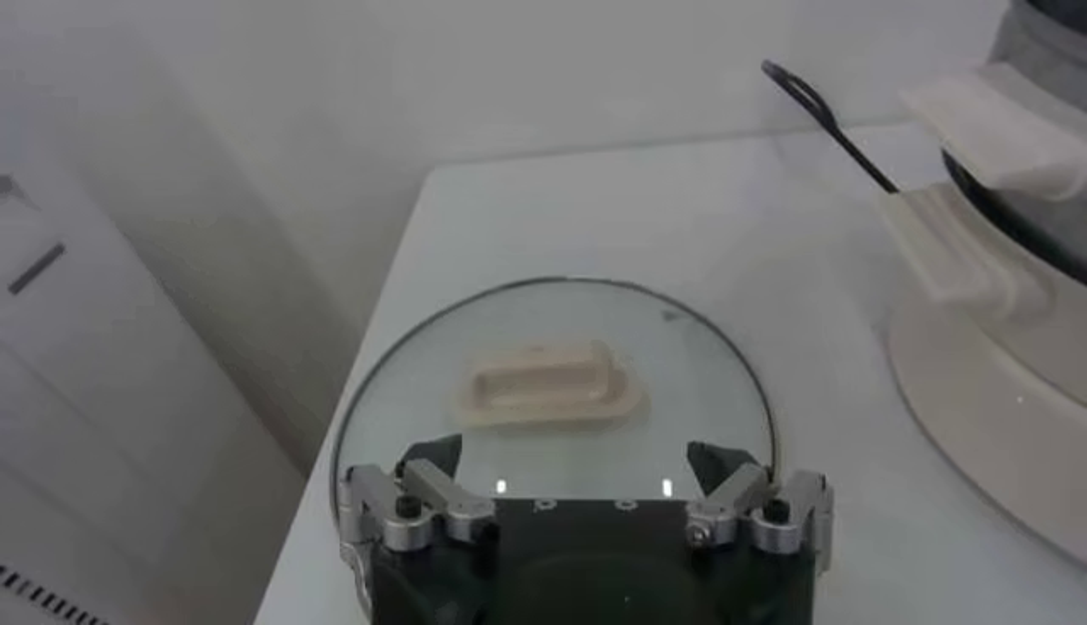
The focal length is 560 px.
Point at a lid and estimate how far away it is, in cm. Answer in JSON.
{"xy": [617, 456], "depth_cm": 33.3}
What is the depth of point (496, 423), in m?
0.352
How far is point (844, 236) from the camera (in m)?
0.456
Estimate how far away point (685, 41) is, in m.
0.532
